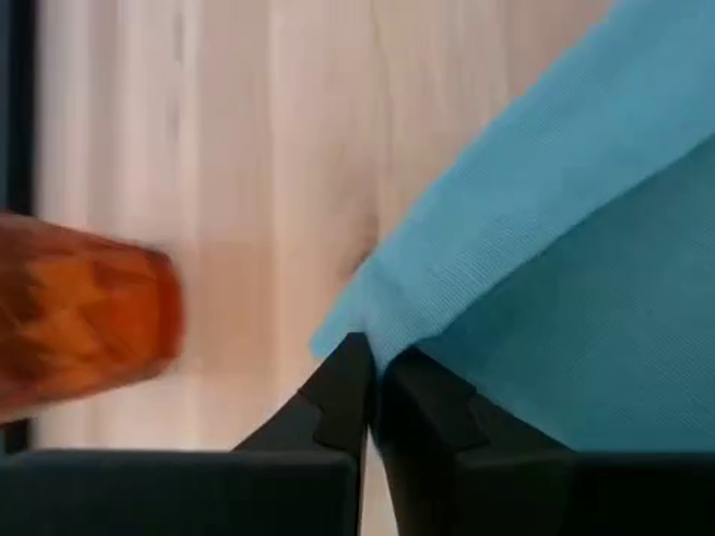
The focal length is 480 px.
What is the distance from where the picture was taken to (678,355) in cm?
11.6

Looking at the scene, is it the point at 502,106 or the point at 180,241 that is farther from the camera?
the point at 180,241

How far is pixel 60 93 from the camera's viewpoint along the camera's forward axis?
0.27 meters

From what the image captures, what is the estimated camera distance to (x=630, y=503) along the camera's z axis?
0.120ft

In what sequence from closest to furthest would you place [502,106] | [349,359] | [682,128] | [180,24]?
[349,359] → [682,128] → [502,106] → [180,24]

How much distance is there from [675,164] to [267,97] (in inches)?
5.51

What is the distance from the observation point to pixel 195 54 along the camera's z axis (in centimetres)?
21.4

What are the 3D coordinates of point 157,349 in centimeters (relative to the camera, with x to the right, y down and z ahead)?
(-8.7, 3.5, 20.3)

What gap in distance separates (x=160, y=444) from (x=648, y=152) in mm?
216

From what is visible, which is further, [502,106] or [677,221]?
[502,106]

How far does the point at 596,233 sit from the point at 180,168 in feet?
0.56

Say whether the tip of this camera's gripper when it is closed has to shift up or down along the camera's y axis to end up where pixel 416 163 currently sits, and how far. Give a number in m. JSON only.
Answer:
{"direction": "up", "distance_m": 0.054}

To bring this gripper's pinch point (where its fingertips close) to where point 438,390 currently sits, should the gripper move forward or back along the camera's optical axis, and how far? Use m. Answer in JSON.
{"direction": "back", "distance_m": 0.034}

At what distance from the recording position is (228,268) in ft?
0.65

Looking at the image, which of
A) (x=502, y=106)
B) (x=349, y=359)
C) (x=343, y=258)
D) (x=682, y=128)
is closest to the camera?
(x=349, y=359)

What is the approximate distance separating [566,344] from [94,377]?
167mm

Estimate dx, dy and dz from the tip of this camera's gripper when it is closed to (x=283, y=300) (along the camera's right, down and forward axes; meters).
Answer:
(-0.031, -0.008, 0.073)

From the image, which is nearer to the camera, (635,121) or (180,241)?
(635,121)

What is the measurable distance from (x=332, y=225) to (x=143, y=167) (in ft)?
0.38

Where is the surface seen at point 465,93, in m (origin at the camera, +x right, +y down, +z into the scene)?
(0.033, -0.054, 0.150)

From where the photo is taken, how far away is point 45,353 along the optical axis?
160 millimetres

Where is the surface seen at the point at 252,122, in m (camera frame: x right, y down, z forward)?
(-0.043, -0.059, 0.195)

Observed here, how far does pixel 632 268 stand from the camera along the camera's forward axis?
0.12 metres

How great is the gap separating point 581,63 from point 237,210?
0.431 feet

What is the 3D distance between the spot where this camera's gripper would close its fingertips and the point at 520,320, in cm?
4.5

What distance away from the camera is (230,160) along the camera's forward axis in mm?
200

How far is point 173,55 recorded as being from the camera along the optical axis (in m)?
0.22
